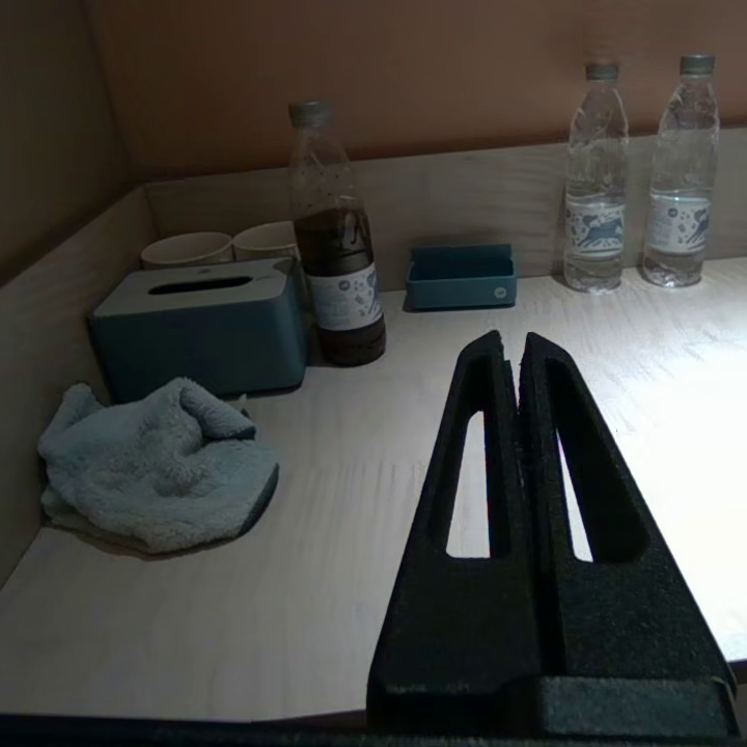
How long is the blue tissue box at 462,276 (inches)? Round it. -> approximately 5 in
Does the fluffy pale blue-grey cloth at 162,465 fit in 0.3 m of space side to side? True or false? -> true
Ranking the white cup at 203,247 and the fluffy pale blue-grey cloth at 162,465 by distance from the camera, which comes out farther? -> the white cup
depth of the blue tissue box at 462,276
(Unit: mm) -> approximately 730 mm
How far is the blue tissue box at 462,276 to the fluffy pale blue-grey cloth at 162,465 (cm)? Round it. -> approximately 39 cm
